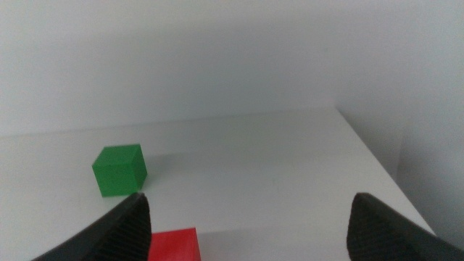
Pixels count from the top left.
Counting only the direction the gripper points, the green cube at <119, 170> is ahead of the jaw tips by 28 centimetres.
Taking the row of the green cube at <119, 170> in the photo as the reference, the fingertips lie below it.
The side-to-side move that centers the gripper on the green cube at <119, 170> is 15 centimetres to the left.
